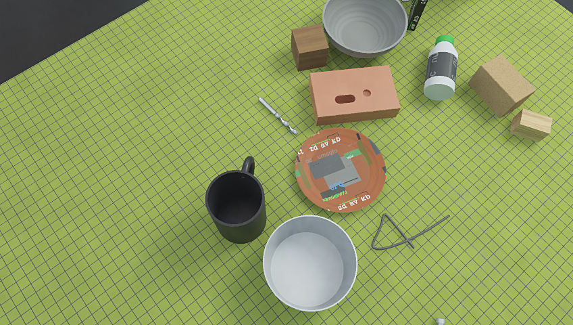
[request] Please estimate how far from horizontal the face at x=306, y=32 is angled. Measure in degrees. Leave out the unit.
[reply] 0
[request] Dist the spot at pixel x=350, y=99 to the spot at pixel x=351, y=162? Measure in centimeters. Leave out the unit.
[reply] 10.4
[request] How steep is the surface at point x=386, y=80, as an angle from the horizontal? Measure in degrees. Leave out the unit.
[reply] 0
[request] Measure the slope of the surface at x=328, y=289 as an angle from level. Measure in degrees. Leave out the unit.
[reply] 0
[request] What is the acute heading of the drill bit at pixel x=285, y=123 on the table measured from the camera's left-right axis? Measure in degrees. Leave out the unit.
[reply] 47
